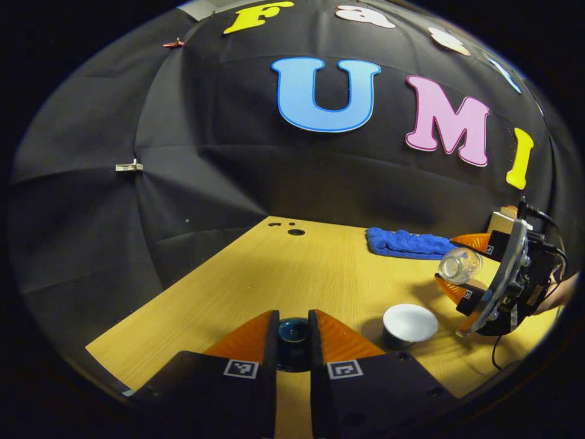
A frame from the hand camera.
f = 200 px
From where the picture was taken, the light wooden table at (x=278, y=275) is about 37.1 cm away.
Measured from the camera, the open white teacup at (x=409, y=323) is 18.4 cm away.
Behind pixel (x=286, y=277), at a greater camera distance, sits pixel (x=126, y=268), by 11.4 cm.
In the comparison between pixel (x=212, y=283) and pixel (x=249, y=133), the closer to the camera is pixel (x=212, y=283).
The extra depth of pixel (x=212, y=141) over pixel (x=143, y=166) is 11.1 cm.
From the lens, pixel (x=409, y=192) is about 55.2 cm away.
